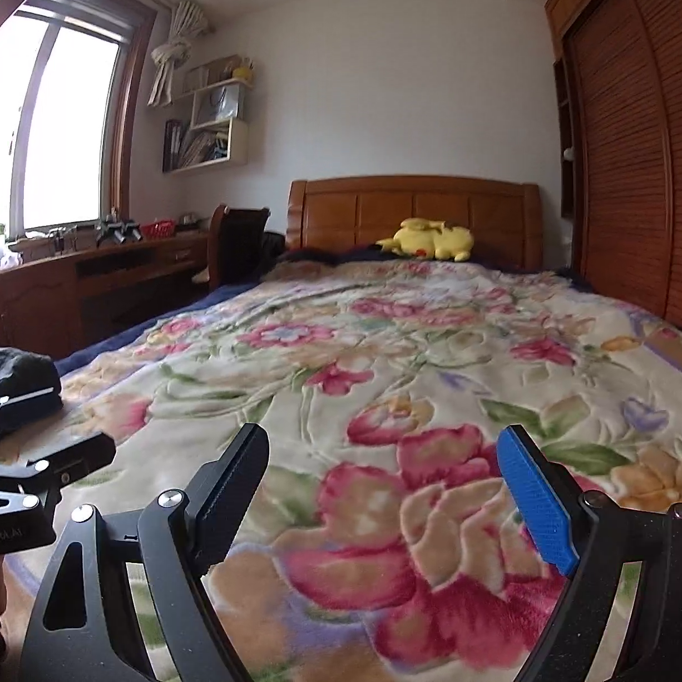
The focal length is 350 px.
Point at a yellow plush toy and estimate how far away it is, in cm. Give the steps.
Position in the image: (420, 238)
Edges: (394, 234), (472, 244)
Size in the image = sqrt((472 - 394)**2 + (244 - 234)**2) = 79 px
True size ~ 37.6 cm
Depth = focal length * true size / size in the image = 350 * 37.6 / 79 = 166.6 cm
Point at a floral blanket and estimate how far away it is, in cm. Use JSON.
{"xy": [384, 555], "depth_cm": 21.4}
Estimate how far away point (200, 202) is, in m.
1.982
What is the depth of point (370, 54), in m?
1.581
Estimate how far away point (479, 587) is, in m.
0.180
